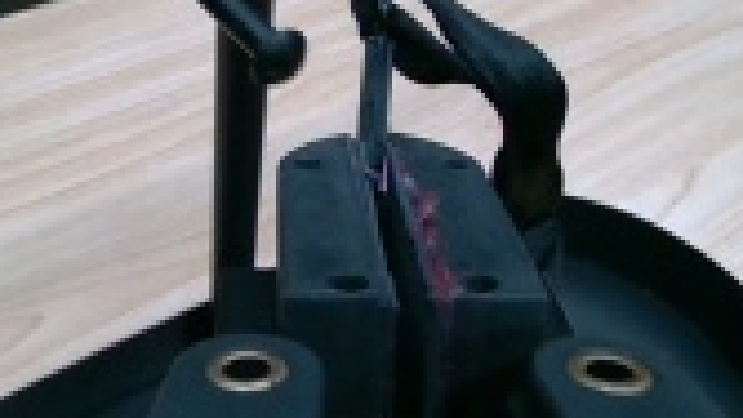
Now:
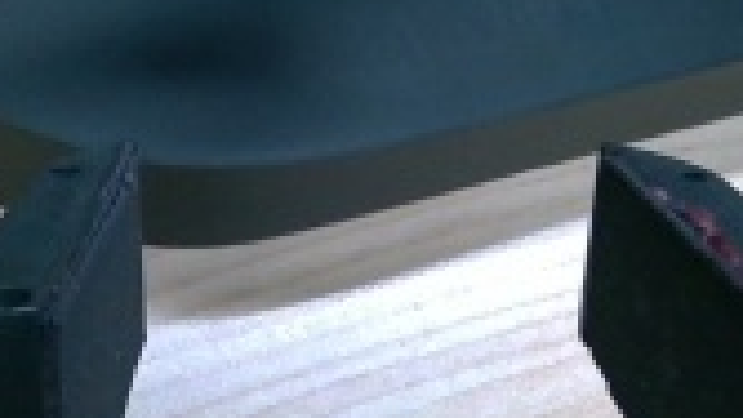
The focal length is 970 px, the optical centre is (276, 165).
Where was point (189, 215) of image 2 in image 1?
out of view
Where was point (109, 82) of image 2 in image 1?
out of view
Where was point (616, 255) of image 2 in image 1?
on the gripper
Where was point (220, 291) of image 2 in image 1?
out of view
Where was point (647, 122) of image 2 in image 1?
out of view
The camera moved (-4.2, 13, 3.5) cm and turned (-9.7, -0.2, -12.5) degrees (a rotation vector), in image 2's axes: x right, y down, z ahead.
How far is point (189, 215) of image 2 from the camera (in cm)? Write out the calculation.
Match in image 1: out of view, so can't triangulate
Depth by eye: about 17.4 cm
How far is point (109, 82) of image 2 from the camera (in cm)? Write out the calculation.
Match in image 1: out of view, so can't triangulate
Depth by eye: about 20.0 cm
